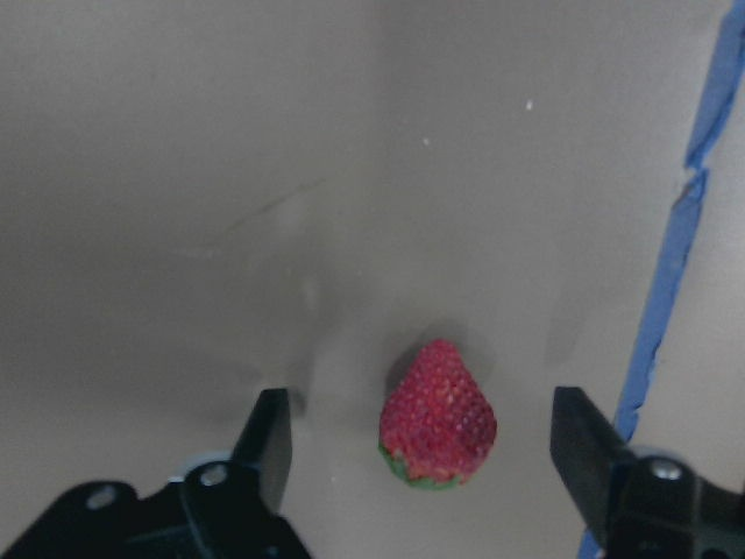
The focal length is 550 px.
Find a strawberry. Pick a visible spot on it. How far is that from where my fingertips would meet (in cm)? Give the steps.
Where the fingertips would meet: pixel (420, 410), depth ≈ 15.9 cm
Strawberry: pixel (438, 422), depth ≈ 13.8 cm
Forward = object depth − fingertip depth = 13.8 − 15.9 = -2.1 cm
Right of the fingertips ≈ 0.3 cm
Down from the fingertips ≈ -0.2 cm
Straight-line distance = √(forward² + right² + down²) = √((-2.1)² + 0.3² + (-0.2)²) = 2.1 cm
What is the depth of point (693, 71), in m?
0.13
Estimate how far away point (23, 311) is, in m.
0.12
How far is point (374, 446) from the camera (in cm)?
16.8
